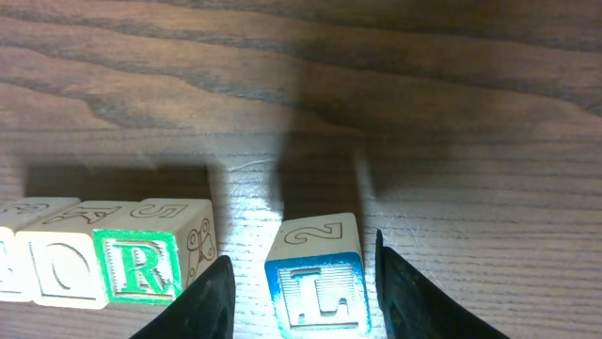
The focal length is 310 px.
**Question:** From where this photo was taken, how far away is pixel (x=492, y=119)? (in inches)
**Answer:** approximately 4.1 in

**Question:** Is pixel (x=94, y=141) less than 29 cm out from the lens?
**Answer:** yes

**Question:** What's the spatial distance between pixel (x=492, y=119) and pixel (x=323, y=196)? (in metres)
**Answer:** approximately 0.065 m

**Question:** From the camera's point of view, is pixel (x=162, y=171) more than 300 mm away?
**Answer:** no

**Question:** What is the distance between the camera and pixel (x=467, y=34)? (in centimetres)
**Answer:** approximately 9.9 cm

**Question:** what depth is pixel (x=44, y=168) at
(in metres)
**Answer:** approximately 0.132 m

